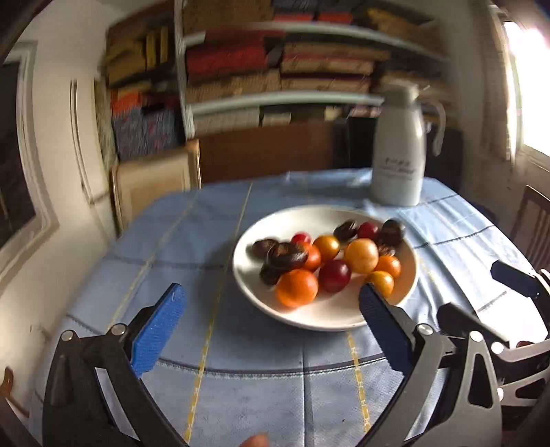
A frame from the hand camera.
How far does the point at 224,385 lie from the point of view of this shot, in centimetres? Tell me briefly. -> Somewhere near 16.0 centimeters.
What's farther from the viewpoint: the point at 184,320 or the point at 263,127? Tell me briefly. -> Farther: the point at 263,127
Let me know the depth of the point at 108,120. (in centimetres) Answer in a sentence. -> Its depth is about 100.1 centimeters.
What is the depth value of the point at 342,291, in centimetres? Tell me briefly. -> Looks like 24.4 centimeters.
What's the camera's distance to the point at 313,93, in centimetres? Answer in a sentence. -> I'd estimate 101.5 centimeters.
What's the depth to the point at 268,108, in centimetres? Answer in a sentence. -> The camera is 113.4 centimeters from the point at 268,108.
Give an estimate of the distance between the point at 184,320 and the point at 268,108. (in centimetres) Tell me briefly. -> roughly 122.9 centimeters
